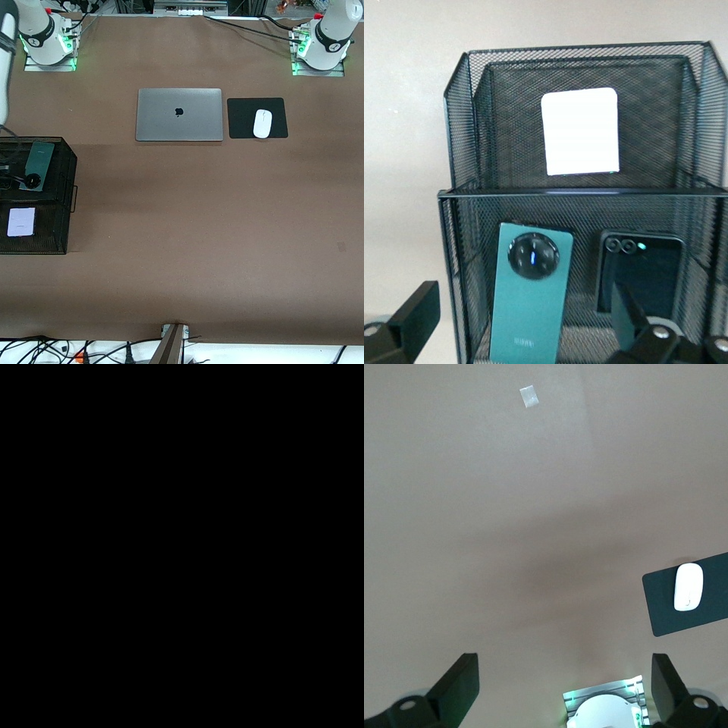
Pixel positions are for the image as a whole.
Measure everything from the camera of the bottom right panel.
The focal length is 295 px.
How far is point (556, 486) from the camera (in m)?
0.55
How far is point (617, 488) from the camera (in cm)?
56.1
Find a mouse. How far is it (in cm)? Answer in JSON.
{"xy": [688, 587], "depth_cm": 62.2}
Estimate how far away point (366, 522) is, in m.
0.54
